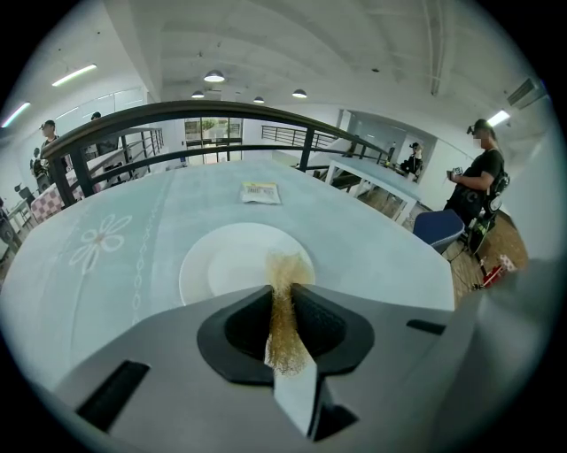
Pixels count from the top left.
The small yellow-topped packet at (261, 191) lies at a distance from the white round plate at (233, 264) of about 8.0 inches.
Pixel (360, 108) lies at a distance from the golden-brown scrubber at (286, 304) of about 230.1 inches.
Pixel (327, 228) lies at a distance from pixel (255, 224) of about 5.0 inches.
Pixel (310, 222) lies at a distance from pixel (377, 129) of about 241.1 inches.
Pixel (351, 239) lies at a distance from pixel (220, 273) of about 8.3 inches.
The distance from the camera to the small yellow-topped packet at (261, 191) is 12.3 inches.
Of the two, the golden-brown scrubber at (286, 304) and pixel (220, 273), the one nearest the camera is the golden-brown scrubber at (286, 304).
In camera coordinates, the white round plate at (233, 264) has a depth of 6.0 inches.
